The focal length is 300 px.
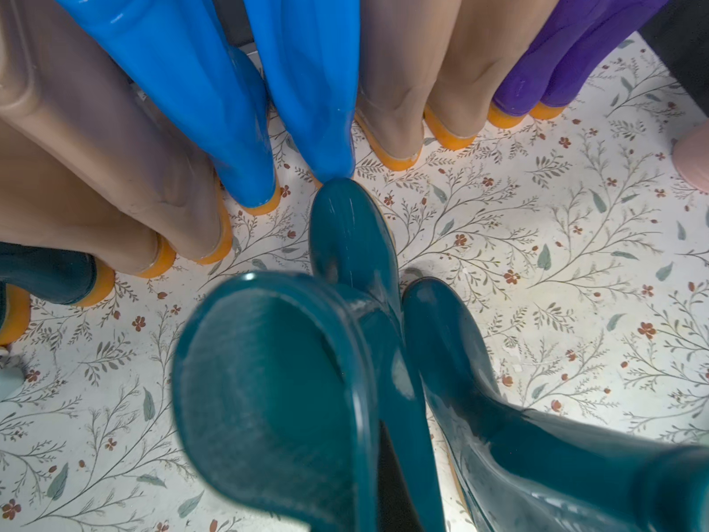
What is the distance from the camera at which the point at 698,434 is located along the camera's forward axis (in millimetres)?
312

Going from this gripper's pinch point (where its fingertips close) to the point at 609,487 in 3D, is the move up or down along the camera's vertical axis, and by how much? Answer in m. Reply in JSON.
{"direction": "down", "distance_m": 0.019}

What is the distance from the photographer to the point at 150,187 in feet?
0.776

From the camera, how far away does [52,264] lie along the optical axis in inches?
12.20

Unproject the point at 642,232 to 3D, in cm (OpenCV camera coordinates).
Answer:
(37.4, -4.1, 37.3)

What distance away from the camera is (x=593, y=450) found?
4.46 inches

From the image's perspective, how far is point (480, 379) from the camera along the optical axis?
10.61 inches

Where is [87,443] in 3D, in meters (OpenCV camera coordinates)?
(-0.295, 0.184, 0.339)

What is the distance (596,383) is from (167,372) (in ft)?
1.618

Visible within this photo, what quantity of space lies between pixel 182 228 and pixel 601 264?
19.15 inches

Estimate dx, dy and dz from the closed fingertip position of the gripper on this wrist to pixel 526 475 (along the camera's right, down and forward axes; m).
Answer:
(0.081, 0.045, 0.047)

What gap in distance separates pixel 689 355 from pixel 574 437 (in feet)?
1.173

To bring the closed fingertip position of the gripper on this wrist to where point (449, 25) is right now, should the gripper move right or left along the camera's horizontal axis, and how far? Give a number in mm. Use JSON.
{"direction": "right", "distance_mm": 65}

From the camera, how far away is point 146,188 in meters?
0.232

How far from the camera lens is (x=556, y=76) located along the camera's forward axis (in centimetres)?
35.7

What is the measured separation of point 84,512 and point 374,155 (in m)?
0.506

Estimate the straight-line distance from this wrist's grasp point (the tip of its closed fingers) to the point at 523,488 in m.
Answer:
0.106

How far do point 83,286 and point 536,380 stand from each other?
523mm

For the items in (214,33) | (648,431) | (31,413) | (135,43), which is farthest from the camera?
(31,413)

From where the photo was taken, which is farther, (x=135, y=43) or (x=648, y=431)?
(x=648, y=431)

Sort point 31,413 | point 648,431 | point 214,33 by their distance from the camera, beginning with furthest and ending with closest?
point 31,413, point 648,431, point 214,33

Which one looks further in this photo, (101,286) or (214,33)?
(101,286)

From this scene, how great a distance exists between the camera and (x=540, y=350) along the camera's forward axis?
0.342 metres

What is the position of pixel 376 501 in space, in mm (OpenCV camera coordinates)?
(5, 47, 64)

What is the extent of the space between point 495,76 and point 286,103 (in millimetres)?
215

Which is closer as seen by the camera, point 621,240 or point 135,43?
point 135,43

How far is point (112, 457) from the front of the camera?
13.16 inches
